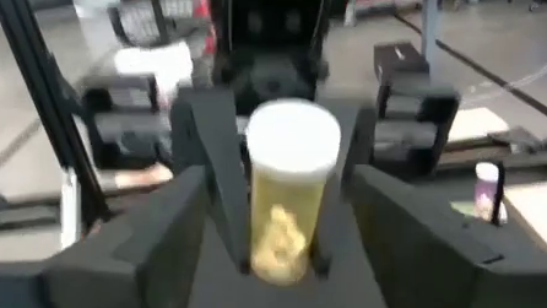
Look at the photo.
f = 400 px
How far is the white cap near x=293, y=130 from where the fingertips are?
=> about 17 mm
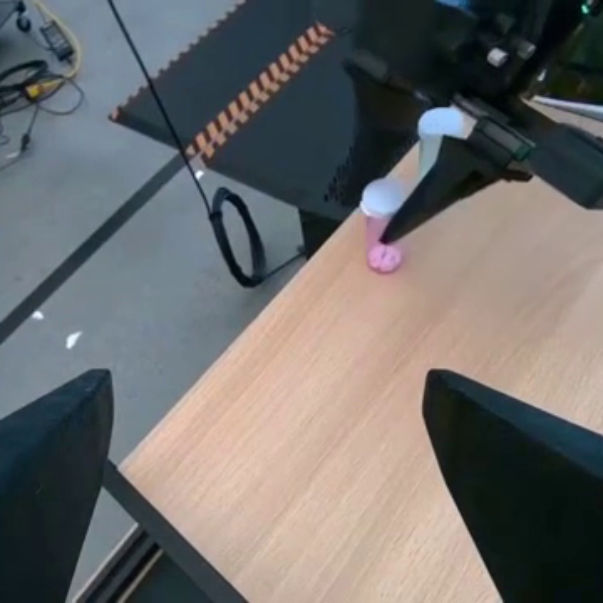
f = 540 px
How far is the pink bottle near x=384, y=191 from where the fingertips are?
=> about 230 mm
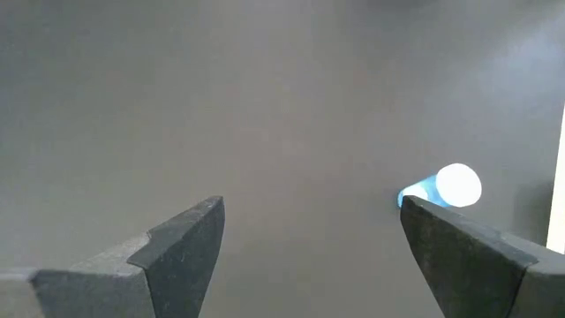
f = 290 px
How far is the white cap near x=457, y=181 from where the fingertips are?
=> about 125 mm
